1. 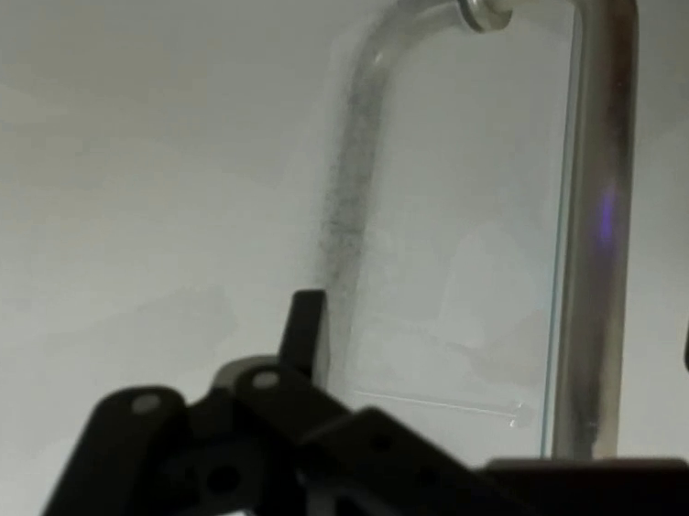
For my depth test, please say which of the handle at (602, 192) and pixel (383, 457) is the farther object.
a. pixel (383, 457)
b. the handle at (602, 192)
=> b. the handle at (602, 192)
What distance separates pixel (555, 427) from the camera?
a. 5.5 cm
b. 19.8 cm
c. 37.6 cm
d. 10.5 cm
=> b. 19.8 cm
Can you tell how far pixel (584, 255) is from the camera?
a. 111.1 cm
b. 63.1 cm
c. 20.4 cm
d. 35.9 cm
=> c. 20.4 cm
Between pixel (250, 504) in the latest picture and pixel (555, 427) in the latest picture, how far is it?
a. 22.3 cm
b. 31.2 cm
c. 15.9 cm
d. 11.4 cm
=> d. 11.4 cm
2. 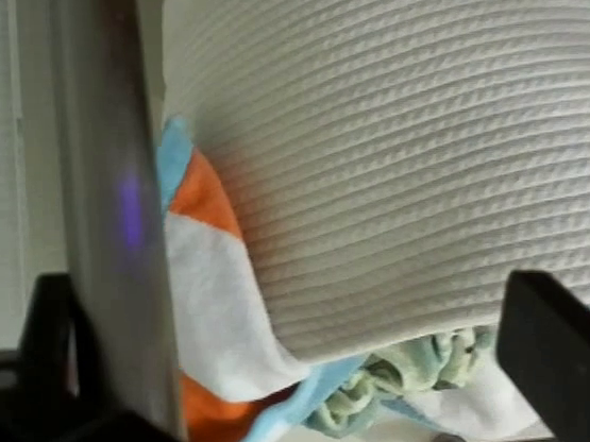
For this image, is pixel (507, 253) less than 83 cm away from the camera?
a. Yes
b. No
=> a. Yes
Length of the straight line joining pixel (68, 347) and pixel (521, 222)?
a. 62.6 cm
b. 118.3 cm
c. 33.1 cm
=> c. 33.1 cm
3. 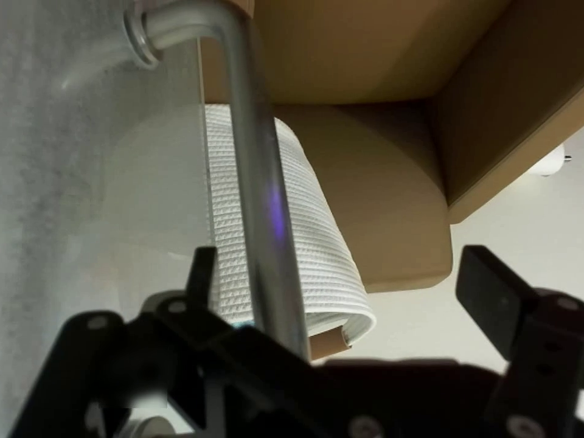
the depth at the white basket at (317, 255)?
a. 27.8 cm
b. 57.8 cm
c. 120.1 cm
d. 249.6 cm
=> b. 57.8 cm
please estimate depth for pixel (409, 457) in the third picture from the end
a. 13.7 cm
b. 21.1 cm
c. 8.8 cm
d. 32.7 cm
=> c. 8.8 cm
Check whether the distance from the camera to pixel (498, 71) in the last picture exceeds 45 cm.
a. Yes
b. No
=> a. Yes
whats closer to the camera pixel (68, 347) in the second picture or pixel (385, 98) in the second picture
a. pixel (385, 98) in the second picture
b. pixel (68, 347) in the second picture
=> b. pixel (68, 347) in the second picture
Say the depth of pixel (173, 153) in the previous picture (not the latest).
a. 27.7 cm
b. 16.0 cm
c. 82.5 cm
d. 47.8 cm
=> d. 47.8 cm
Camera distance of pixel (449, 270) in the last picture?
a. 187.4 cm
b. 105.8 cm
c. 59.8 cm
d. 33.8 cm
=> b. 105.8 cm
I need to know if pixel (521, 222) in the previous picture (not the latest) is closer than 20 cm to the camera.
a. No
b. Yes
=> a. No
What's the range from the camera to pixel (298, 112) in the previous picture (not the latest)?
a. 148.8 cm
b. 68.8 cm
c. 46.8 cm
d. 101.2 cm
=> c. 46.8 cm
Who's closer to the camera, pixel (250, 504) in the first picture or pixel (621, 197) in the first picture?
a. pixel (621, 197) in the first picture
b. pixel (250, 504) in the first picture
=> b. pixel (250, 504) in the first picture
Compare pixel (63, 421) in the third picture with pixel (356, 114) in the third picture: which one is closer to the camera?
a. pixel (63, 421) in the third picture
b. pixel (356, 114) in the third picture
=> a. pixel (63, 421) in the third picture
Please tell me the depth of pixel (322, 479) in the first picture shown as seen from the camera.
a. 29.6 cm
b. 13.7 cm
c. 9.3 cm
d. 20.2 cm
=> c. 9.3 cm
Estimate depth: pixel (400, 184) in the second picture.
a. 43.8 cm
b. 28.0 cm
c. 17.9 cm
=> a. 43.8 cm
